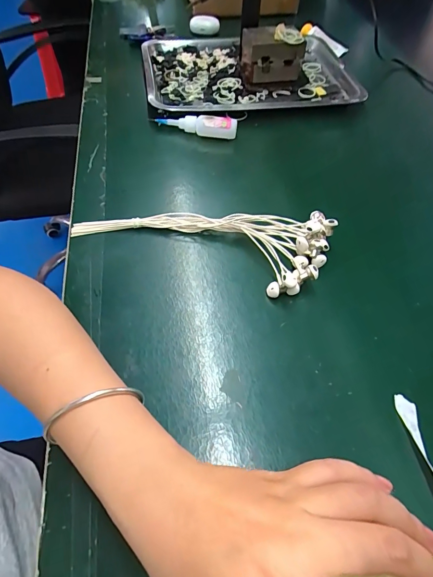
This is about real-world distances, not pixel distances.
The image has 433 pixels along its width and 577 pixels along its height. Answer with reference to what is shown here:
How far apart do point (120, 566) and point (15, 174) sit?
0.766 metres

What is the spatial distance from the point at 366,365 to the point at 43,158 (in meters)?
0.704

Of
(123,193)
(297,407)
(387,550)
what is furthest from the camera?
(123,193)

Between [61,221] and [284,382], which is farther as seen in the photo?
[61,221]

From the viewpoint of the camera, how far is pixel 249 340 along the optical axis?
328mm

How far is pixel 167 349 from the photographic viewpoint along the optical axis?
318 mm

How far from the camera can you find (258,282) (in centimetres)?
36.4

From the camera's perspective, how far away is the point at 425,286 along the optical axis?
0.375 metres

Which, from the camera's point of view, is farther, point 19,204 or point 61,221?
point 61,221

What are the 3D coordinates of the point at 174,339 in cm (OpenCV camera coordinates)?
(-3.9, 4.7, 32.4)

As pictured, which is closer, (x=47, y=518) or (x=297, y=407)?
(x=47, y=518)

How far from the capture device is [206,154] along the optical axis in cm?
53.3

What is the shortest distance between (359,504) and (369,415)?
0.135m

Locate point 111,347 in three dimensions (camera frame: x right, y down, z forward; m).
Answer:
(-0.093, 0.052, 0.311)

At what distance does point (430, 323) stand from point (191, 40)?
0.655 m

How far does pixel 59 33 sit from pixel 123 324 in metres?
0.953

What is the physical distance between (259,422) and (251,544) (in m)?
0.129

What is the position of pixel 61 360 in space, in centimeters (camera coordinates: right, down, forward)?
(-10.3, 4.8, 23.4)

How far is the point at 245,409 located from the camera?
290 mm

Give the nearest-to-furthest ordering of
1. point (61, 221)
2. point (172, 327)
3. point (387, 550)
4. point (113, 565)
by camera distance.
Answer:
point (387, 550) → point (113, 565) → point (172, 327) → point (61, 221)

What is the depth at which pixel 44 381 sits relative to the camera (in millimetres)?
233

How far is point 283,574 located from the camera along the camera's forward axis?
0.149m

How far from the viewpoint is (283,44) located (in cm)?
53.3
